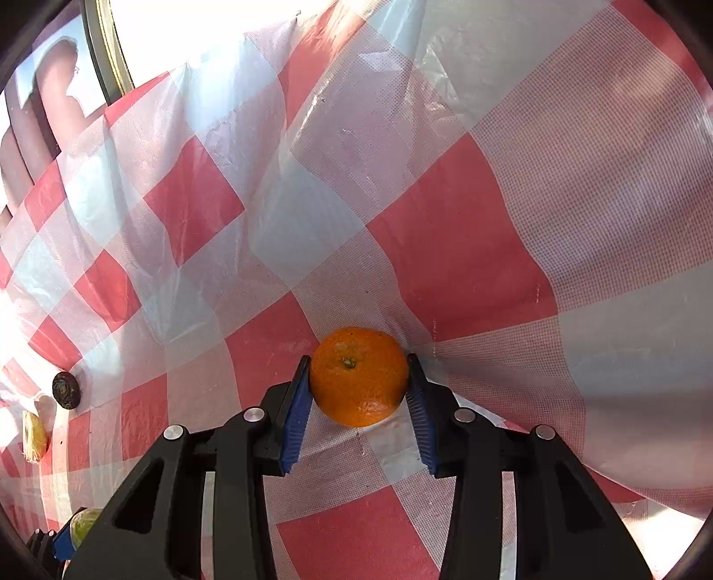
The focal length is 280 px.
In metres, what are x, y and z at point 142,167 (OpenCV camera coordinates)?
(-0.130, -0.078, 0.114)

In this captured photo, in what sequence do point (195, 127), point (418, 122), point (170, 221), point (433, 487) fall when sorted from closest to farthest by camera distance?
point (418, 122) < point (433, 487) < point (195, 127) < point (170, 221)

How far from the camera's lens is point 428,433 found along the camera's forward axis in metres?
0.07

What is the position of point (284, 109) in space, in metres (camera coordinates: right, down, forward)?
(-0.033, -0.085, 0.101)

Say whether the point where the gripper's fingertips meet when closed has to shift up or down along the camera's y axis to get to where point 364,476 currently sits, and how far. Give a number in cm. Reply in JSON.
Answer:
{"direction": "down", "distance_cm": 4.0}

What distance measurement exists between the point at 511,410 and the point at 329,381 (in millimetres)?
68

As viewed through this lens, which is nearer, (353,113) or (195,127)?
(353,113)

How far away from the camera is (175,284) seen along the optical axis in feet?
0.50

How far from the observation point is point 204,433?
0.231 feet

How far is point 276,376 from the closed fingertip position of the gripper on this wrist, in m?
0.04

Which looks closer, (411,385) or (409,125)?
(409,125)

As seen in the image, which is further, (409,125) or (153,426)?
(153,426)

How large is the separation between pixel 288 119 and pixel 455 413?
0.425 feet

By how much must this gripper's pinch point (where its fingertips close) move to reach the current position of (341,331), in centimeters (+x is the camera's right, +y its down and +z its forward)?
(-0.8, -2.2, -1.9)

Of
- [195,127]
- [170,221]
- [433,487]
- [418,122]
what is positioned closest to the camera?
[418,122]

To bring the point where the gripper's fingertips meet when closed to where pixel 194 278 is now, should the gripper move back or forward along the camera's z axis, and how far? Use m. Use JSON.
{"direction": "forward", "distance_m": 0.021}

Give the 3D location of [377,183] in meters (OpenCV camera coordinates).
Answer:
(0.006, -0.036, 0.084)

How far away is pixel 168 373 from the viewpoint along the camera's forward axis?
149 mm

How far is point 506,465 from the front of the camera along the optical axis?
62 mm

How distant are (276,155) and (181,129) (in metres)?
0.08

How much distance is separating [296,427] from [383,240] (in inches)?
2.74

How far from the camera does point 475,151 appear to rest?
5.4cm

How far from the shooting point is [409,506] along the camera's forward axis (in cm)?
8.7

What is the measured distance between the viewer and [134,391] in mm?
144

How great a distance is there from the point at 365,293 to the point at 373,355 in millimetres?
25

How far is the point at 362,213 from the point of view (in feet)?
0.31

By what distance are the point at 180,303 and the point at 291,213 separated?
10.8 centimetres
